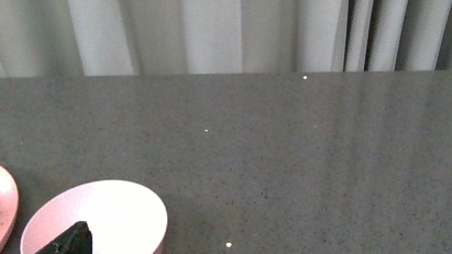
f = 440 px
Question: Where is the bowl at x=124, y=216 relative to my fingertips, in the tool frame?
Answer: Left: 11.7 cm / down: 21.0 cm / forward: 25.2 cm.

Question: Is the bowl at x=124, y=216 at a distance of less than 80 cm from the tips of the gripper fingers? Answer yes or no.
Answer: Yes.

